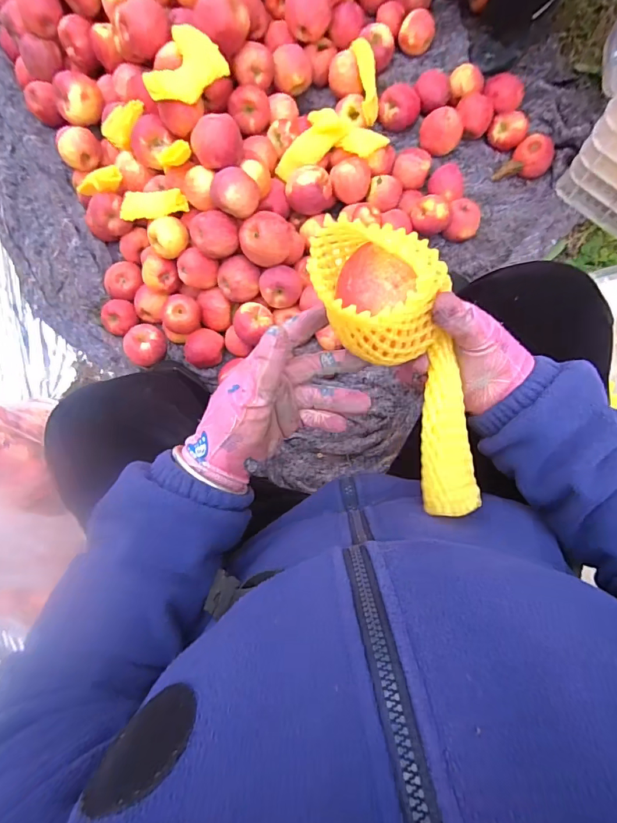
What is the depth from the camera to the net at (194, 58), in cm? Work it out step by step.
Edge pixels: (199, 29), (155, 101)
Actual size across the view ≈ 14.3 cm
Apparent size = √((199 − 155)² + (101 − 29)²) = 84 px
Focal length ≈ 420 px
Depth = focal length × actual size / apparent size = 420 × 14.3 / 84 = 71.5 cm
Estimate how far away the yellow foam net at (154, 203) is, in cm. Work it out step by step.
Edge pixels: (120, 208), (188, 203)
Actual size across the view ≈ 12.7 cm
Apparent size = √((188 − 120)² + (208 − 203)²) = 68 px
Depth = focal length × actual size / apparent size = 420 × 12.7 / 68 = 78.4 cm
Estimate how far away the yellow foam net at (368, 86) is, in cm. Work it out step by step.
Edge pixels: (358, 37), (374, 124)
Actual size across the view ≈ 17.2 cm
Apparent size = √((374 − 358)² + (124 − 37)²) = 88 px
Depth = focal length × actual size / apparent size = 420 × 17.2 / 88 = 82.1 cm
